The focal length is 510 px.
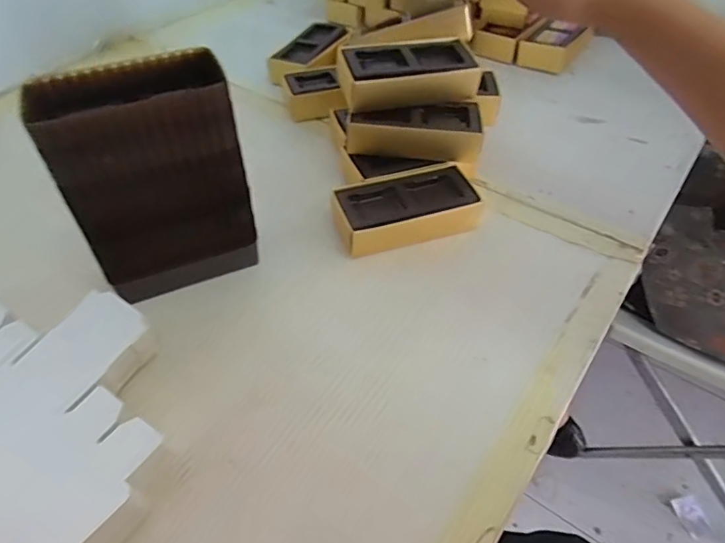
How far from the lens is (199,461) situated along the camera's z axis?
304 millimetres

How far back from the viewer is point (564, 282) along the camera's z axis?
0.40m

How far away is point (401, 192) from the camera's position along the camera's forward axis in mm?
430

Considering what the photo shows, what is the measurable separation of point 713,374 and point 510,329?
1.699 feet

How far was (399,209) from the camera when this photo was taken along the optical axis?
1.374 ft

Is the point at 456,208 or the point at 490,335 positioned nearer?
the point at 490,335

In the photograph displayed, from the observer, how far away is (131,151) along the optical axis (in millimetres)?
300

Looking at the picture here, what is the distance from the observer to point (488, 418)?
1.074 feet

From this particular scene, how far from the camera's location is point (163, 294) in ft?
1.27

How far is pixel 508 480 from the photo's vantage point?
11.76 inches

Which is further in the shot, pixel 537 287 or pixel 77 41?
pixel 77 41

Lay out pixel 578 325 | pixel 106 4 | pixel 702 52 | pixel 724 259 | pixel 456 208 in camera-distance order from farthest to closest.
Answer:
pixel 106 4 > pixel 724 259 > pixel 456 208 > pixel 578 325 > pixel 702 52

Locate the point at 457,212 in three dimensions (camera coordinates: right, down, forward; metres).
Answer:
(0.076, -0.048, 0.410)

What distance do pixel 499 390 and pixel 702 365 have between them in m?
0.54

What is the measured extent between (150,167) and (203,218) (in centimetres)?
5.5

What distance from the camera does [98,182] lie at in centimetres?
30.4

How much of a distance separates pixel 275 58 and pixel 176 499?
48.4 centimetres

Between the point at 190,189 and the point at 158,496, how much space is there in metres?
0.19

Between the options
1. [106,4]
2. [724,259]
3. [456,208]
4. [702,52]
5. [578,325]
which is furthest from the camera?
[106,4]

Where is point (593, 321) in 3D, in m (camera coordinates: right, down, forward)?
(0.167, 0.036, 0.373)

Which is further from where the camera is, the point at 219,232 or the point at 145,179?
the point at 219,232

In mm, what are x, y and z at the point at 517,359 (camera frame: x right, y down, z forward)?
(107, 61, 355)

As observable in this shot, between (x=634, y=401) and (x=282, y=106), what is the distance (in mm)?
1028
